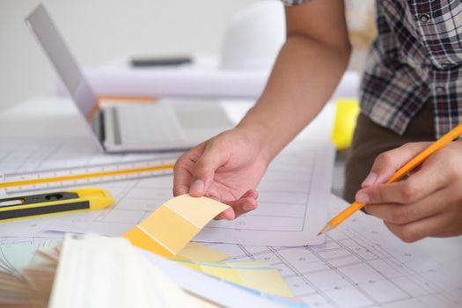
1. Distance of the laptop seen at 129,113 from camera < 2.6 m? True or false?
True
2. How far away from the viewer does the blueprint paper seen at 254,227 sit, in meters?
Around 1.12 m
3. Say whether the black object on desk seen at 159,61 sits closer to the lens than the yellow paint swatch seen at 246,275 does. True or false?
False
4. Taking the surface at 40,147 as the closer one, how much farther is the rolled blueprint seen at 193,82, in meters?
Around 0.42 m
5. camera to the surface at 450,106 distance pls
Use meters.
Around 1.25 m
